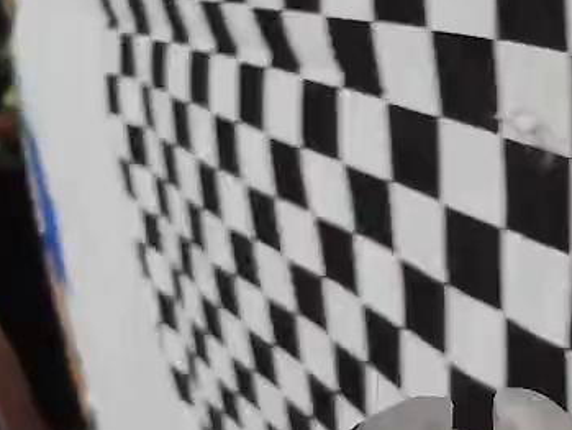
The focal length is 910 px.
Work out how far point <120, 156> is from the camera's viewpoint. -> ~41.8 centimeters
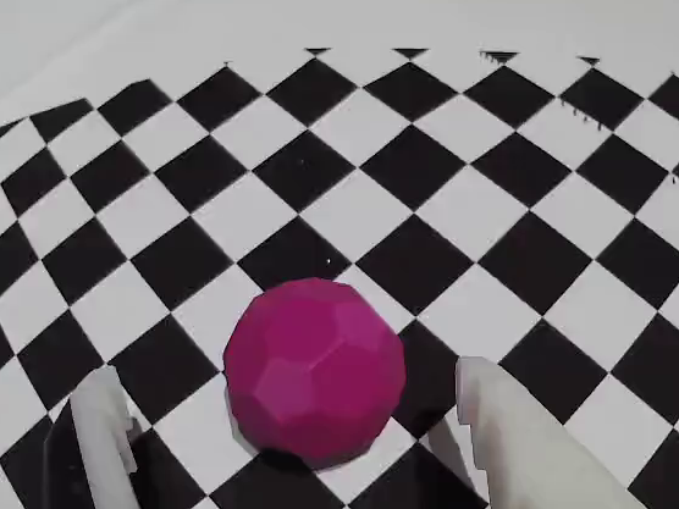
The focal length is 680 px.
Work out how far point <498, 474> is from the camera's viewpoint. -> ~8.5 centimeters
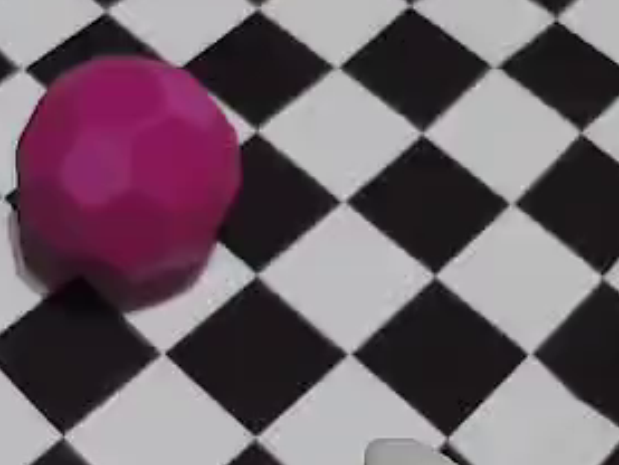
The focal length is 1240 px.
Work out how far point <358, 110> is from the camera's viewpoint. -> ~21.1 centimeters
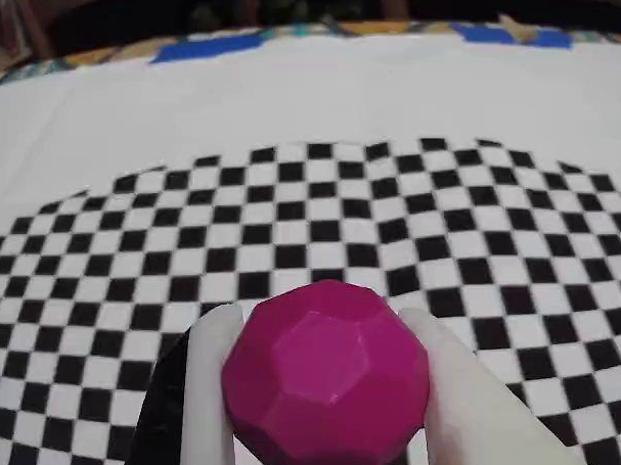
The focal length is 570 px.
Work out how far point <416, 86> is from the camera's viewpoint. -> ~45.4 centimeters
